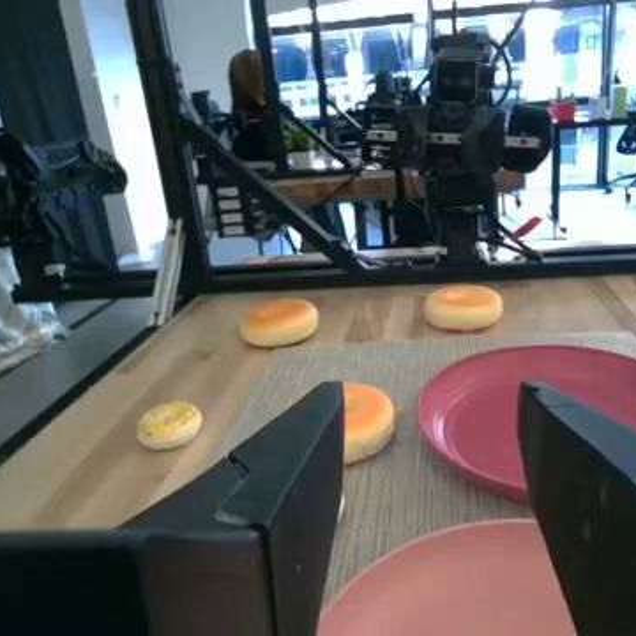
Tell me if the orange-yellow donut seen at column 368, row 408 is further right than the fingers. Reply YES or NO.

NO

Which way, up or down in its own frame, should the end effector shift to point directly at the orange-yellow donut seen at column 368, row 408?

down

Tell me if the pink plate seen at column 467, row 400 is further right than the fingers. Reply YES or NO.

YES

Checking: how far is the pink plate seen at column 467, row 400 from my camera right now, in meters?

~0.450 m

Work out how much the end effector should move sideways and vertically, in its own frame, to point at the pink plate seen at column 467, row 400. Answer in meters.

right: 0.051 m; down: 0.164 m

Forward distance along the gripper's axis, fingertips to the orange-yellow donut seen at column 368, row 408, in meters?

~0.270 m

